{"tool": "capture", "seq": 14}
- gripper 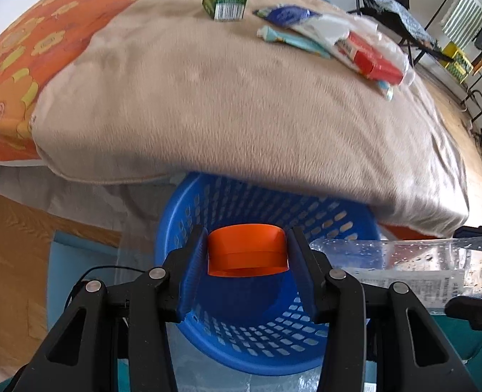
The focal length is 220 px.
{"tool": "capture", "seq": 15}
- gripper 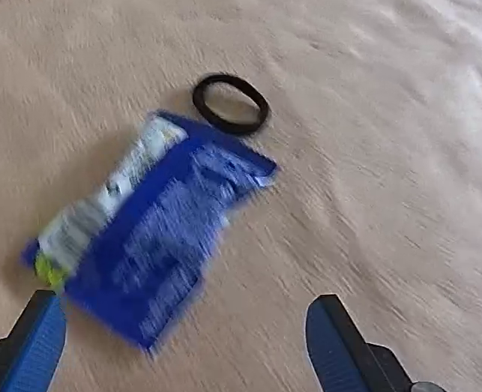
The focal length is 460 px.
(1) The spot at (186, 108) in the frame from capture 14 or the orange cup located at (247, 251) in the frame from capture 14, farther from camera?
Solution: The spot at (186, 108) in the frame from capture 14
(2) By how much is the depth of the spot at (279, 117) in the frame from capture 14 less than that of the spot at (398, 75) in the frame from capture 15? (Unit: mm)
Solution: 92 mm
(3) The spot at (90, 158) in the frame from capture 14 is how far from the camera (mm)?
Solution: 155 mm
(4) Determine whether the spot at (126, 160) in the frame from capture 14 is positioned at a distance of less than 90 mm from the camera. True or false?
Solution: False
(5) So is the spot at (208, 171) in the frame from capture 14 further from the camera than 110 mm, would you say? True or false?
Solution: True
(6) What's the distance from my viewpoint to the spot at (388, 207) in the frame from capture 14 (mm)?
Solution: 201 mm
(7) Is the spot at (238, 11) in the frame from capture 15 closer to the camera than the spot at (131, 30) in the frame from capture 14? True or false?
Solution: False
